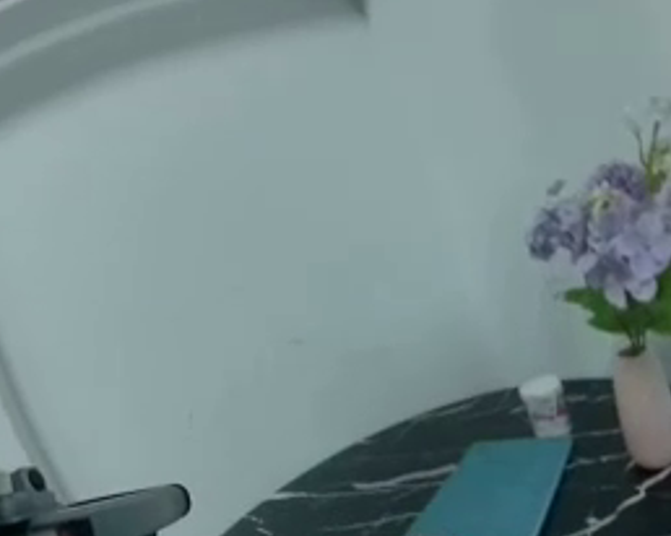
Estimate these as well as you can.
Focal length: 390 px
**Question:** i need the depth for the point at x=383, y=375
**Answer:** About 78.5 cm.

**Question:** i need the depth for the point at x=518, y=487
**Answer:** About 34.7 cm.

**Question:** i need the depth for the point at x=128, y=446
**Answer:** About 67.2 cm.

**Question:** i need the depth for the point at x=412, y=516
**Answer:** About 40.1 cm.

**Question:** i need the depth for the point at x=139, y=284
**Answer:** About 72.9 cm.

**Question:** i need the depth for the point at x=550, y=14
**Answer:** About 44.8 cm.

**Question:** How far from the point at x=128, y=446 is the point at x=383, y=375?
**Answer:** Approximately 51.4 cm.

